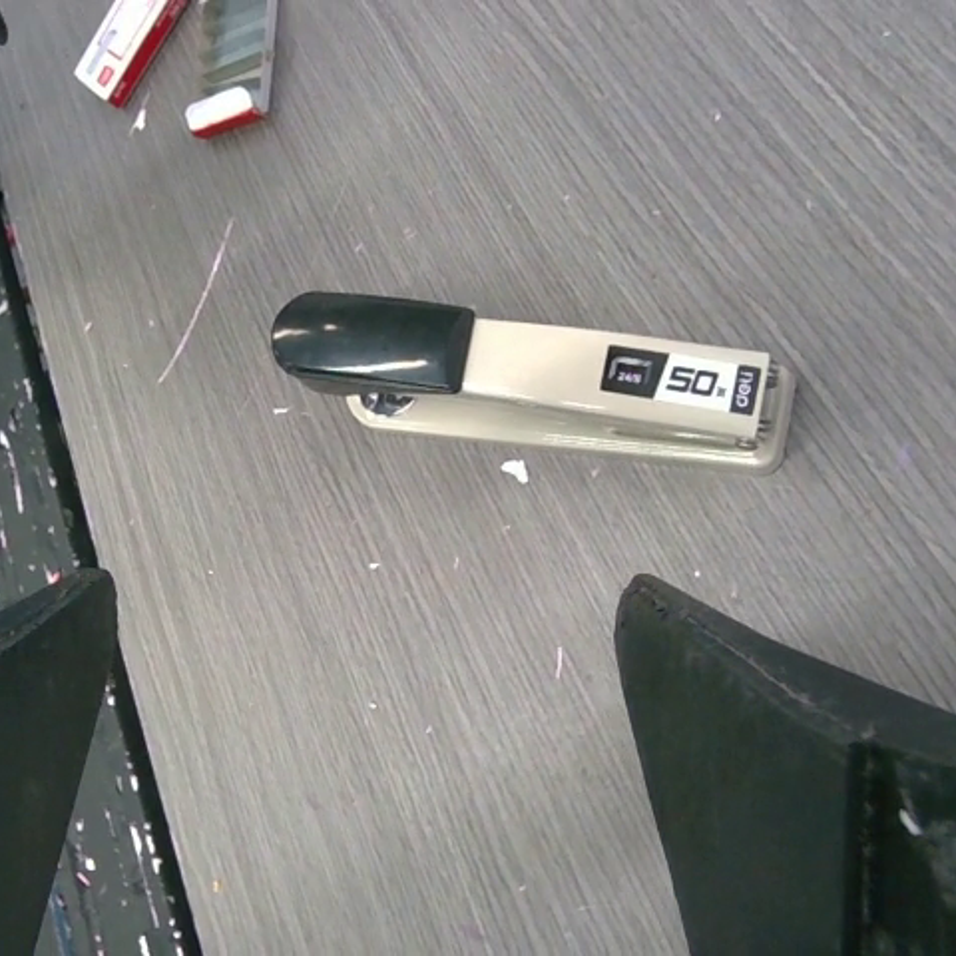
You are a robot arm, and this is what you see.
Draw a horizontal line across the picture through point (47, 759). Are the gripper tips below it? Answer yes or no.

No.

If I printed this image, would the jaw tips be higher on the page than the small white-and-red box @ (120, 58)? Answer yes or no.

No.

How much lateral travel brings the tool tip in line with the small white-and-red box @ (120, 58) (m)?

0.123 meters to the left.

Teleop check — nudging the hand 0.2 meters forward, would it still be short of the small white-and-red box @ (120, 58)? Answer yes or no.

Yes.

